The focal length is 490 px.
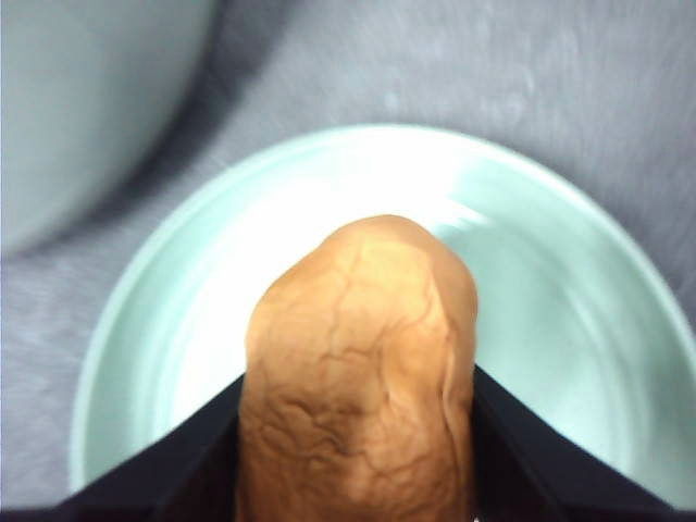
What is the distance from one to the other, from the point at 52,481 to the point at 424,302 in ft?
0.662

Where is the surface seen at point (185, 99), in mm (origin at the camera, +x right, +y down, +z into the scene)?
(-76, -71, 218)

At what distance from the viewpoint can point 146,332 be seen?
19.0cm

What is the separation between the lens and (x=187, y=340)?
0.636 feet

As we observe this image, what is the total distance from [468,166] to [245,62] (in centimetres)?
12.6

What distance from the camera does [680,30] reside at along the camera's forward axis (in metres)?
0.180

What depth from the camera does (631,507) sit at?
0.067 metres

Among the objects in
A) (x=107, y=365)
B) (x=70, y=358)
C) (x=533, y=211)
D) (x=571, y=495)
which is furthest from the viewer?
(x=70, y=358)

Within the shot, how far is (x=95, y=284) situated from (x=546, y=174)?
19.5cm

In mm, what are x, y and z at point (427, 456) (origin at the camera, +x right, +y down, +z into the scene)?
(11, 32, 80)

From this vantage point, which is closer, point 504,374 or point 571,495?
point 571,495

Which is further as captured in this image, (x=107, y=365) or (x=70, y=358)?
(x=70, y=358)

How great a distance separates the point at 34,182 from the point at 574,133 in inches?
7.75

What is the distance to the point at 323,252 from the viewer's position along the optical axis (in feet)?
0.325

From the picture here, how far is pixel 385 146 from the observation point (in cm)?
17.5

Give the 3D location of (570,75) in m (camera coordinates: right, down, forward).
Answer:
(0.081, -0.070, 0.187)

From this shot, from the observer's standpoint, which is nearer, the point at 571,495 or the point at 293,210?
the point at 571,495

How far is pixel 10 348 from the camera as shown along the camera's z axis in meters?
0.229

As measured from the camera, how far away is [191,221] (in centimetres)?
18.7

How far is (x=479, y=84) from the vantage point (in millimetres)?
197

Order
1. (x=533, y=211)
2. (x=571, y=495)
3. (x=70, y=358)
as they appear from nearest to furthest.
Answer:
(x=571, y=495) < (x=533, y=211) < (x=70, y=358)

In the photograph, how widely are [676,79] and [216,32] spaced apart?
195mm
